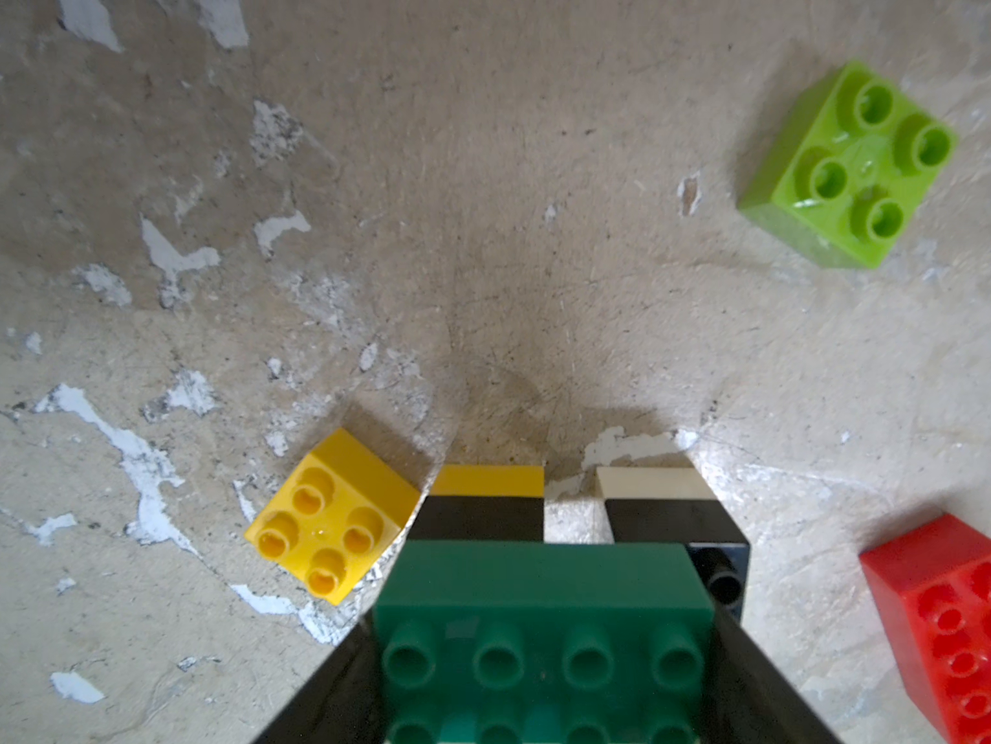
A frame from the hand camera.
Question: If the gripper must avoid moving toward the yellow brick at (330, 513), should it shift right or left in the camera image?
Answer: Right.

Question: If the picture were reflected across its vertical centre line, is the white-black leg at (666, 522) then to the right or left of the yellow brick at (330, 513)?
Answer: Left.

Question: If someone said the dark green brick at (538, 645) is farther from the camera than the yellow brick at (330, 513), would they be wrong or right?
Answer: Wrong.

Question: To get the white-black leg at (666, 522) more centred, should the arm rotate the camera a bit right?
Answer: Yes.

